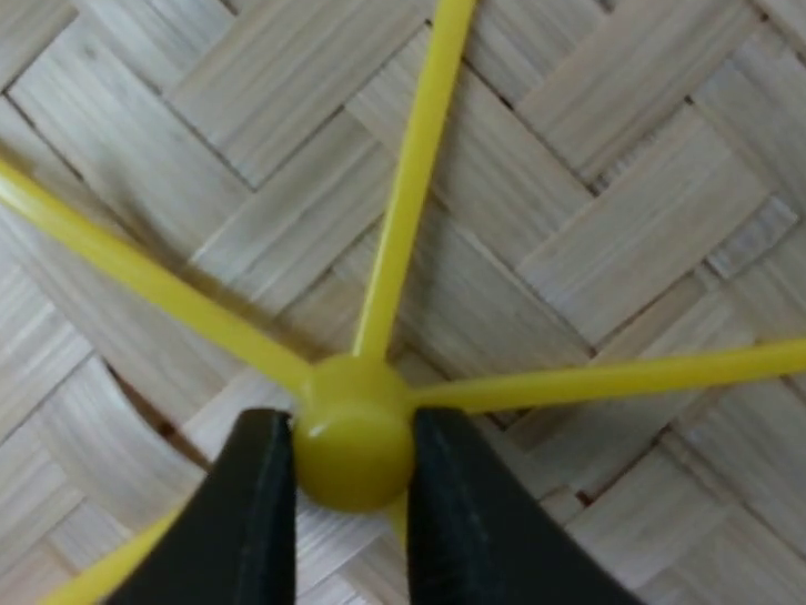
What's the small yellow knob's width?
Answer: 13 millimeters
